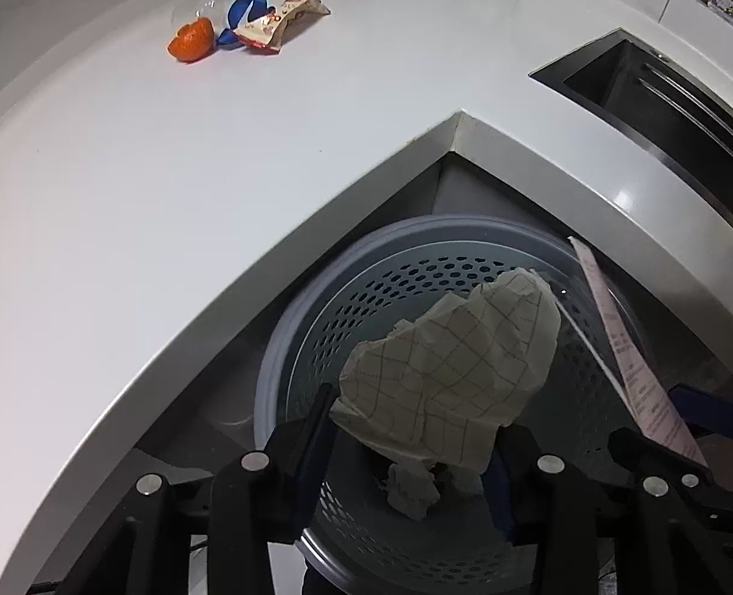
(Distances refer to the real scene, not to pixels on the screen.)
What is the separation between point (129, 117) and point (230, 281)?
192mm

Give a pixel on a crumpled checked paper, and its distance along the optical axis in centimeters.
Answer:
(449, 367), 9.1 centimeters

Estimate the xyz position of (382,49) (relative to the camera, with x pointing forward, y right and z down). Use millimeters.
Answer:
(240, 8, -196)

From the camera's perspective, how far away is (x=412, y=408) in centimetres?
9.2

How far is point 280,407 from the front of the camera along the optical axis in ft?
0.628

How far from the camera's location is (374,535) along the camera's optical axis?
0.233 metres

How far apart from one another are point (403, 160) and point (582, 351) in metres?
0.207

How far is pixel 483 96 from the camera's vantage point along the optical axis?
21.1 cm

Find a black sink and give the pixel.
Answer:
(702,127)

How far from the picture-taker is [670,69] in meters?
0.329

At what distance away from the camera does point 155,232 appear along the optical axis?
0.516 ft

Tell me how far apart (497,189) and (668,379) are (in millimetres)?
209

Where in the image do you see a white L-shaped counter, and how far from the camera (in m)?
[164,188], 0.170 m

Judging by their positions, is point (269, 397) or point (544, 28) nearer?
point (269, 397)

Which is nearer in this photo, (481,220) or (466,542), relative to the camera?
(481,220)

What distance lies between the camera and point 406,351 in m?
0.093

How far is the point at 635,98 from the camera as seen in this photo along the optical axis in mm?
409

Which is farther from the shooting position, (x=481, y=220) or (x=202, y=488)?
(x=481, y=220)

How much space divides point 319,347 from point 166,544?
0.631ft

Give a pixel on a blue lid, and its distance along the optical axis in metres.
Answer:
[244, 9], 0.216 metres

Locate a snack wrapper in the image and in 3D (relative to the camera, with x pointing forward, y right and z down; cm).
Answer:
(279, 22), at (22.3, -7.5, -21.7)

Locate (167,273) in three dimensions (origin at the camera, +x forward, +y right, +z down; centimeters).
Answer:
(14.7, -9.0, -1.1)

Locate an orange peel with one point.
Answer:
(189, 41)
